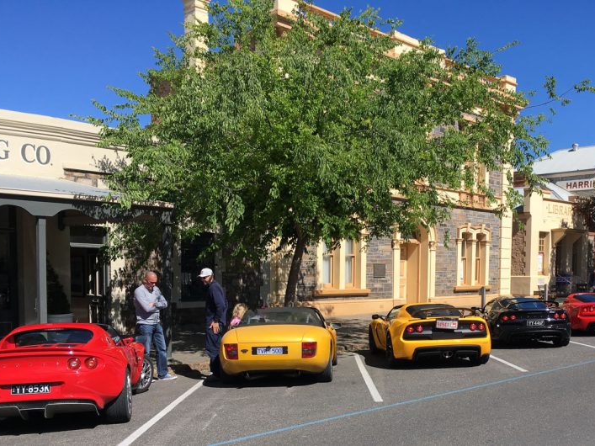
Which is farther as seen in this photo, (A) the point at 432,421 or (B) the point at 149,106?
(B) the point at 149,106

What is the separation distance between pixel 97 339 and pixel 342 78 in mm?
6217

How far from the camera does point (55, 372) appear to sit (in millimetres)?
6658

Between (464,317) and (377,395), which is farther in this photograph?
(464,317)

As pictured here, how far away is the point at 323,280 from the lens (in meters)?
20.0

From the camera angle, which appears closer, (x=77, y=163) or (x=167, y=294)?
(x=167, y=294)

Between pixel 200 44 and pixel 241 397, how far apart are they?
12.0 meters

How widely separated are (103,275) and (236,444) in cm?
1030

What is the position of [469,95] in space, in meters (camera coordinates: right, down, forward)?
(3.61, -2.68, 13.38)

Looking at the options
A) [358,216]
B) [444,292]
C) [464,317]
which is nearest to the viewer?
[464,317]

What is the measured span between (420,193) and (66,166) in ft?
24.7

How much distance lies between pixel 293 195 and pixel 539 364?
5.13 meters

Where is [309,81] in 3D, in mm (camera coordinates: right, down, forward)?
(207, -2468, 11224)

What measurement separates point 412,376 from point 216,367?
3.07 meters

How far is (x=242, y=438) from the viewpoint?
6460mm

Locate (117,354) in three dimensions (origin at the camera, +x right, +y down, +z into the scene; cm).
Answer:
(-205, 150, 747)

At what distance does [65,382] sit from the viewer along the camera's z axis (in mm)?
6653

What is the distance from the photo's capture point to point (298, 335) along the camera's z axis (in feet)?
29.8

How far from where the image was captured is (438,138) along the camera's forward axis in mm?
13014

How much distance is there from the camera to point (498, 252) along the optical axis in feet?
86.0

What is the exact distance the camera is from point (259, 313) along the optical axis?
10.2m

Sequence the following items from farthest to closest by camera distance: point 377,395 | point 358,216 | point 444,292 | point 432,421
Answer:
point 444,292, point 358,216, point 377,395, point 432,421

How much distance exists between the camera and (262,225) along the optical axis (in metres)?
12.1
